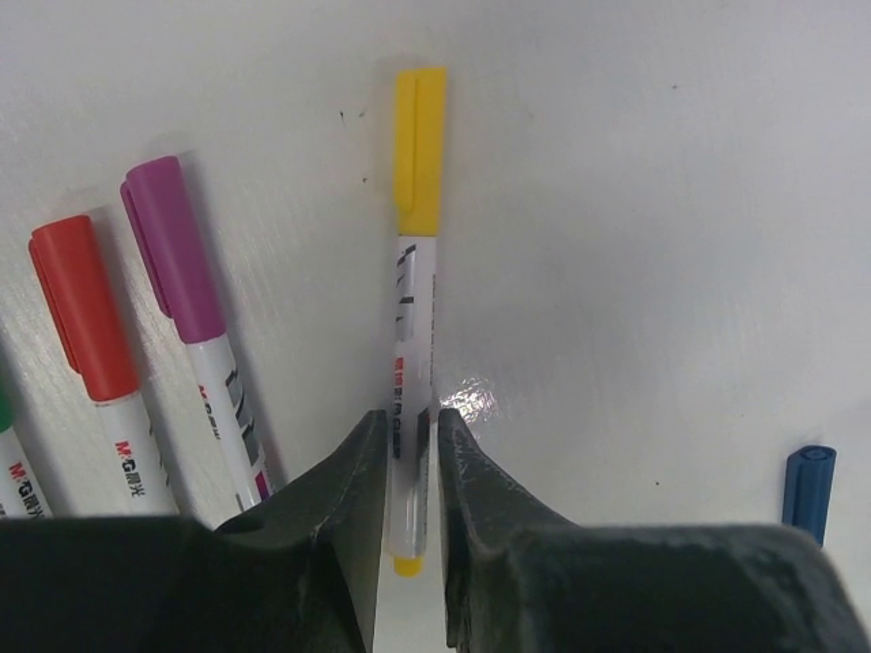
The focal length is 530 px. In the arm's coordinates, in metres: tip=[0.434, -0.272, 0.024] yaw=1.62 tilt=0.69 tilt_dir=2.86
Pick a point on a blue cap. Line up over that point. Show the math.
Blue cap: pixel (811, 463)
Spot straight below the gripper: (413, 420)
Error right in the picture: about 0.150 m
Error up in the picture: about -0.031 m
Picture right, in the arm's axes = (cos(yaw), sin(yaw)) = (cos(1.62), sin(1.62)) = (-0.049, 0.999)
Picture up, in the arm's axes = (-sin(yaw), cos(yaw)) = (-0.999, -0.049)
Move = error right * picture right + error up * picture up = 0.150 * (-0.049, 0.999) + (-0.031) * (-0.999, -0.049) = (0.024, 0.151) m
New position = tip + move = (0.434, -0.272) + (0.024, 0.151) = (0.458, -0.121) m
Length of the move = sqrt(0.024^2 + 0.151^2) = 0.153 m
Lined up before the move (within 0.02 m)? 0.153 >= 0.02, so no
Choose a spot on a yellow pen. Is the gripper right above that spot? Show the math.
Yellow pen: pixel (422, 89)
Spot straight below the gripper: (413, 420)
Error right in the picture: about 0.000 m
Error up in the picture: about 0.085 m
Picture right, in the arm's axes = (cos(yaw), sin(yaw)) = (cos(1.62), sin(1.62)) = (-0.049, 0.999)
Picture up, in the arm's axes = (-sin(yaw), cos(yaw)) = (-0.999, -0.049)
Move = error right * picture right + error up * picture up = 0.000 * (-0.049, 0.999) + 0.085 * (-0.999, -0.049) = (-0.085, -0.004) m
New position = tip + move = (0.434, -0.272) + (-0.085, -0.004) = (0.349, -0.276) m
Length of the move = sqrt((-0.085)^2 + (-0.004)^2) = 0.085 m
Lined up (within 0.02 m)? 0.085 >= 0.02, so no
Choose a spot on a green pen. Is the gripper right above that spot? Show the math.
Green pen: pixel (22, 499)
Spot straight below the gripper: (413, 420)
Error right in the picture: about -0.095 m
Error up in the picture: about -0.010 m
Picture right, in the arm's axes = (cos(yaw), sin(yaw)) = (cos(1.62), sin(1.62)) = (-0.049, 0.999)
Picture up, in the arm's axes = (-sin(yaw), cos(yaw)) = (-0.999, -0.049)
Move = error right * picture right + error up * picture up = -0.095 * (-0.049, 0.999) + (-0.010) * (-0.999, -0.049) = (0.015, -0.094) m
New position = tip + move = (0.434, -0.272) + (0.015, -0.094) = (0.449, -0.366) m
Length of the move = sqrt(0.015^2 + (-0.094)^2) = 0.095 m
Lined up (within 0.02 m)? 0.095 >= 0.02, so no
